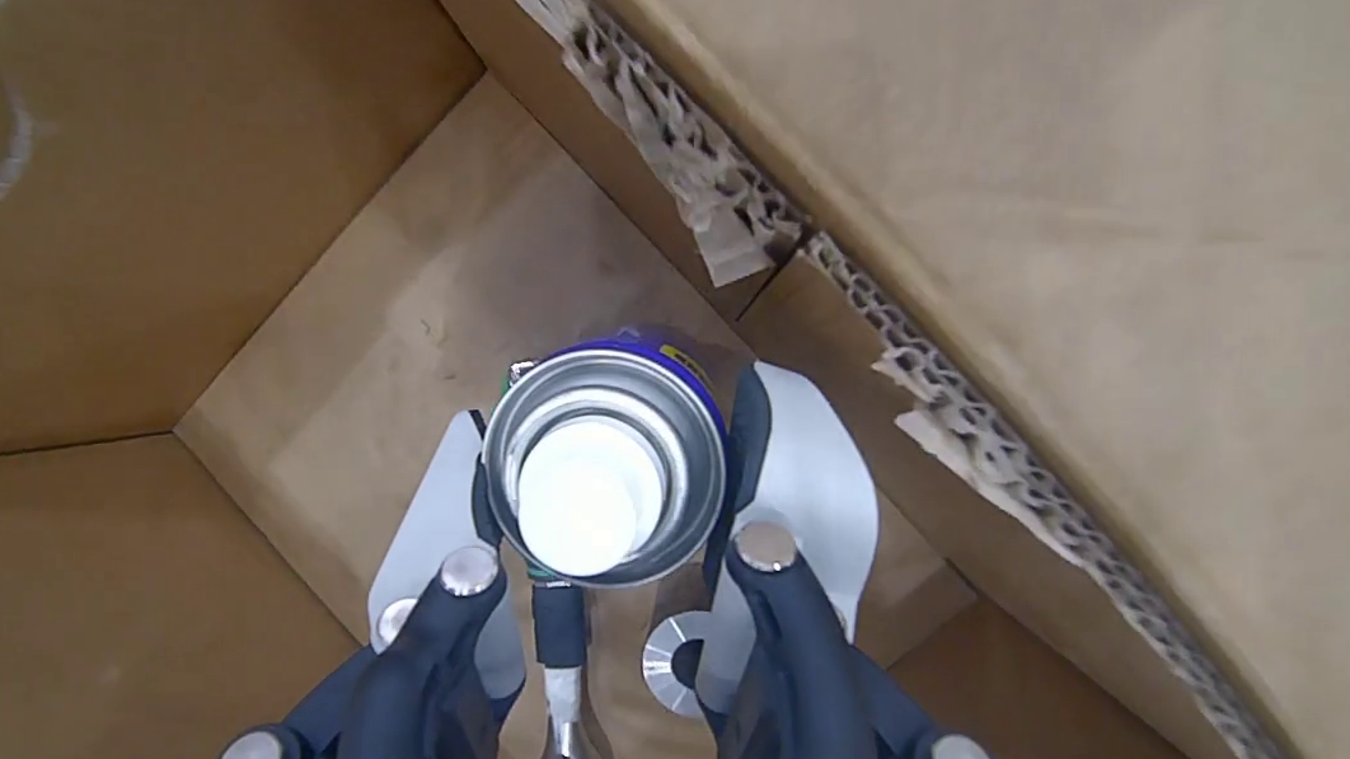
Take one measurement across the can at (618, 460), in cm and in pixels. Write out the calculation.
Physical span ≈ 4.2 cm
Opposite edges: (491, 503), (724, 425)
Apparent span = √((724 - 491)² + (503 - 425)²) = 246 px
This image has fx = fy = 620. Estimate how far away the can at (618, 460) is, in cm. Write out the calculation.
Distance = focal length · physical span / apparent span = 620 · 4.2 / 246 = 10.6 cm
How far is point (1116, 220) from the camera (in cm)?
7.4
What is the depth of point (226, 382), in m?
0.28
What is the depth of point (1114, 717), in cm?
15.6
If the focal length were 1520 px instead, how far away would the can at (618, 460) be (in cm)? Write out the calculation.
Distance = focal length · physical span / apparent span = 1520 · 4.2 / 246 = 26.0 cm
